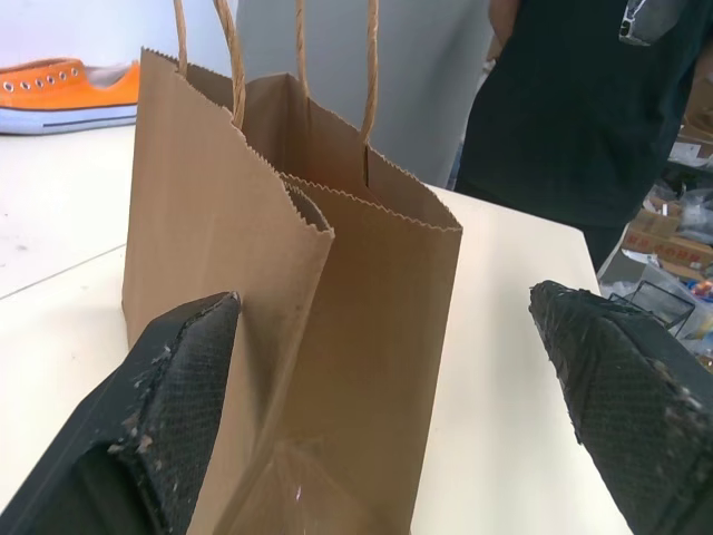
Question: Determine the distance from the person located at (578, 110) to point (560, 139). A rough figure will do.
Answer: approx. 6 centimetres

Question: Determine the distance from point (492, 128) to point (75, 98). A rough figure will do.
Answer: approx. 74 centimetres

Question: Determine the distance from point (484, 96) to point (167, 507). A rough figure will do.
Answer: approx. 100 centimetres

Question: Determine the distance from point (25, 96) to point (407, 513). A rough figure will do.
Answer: approx. 61 centimetres

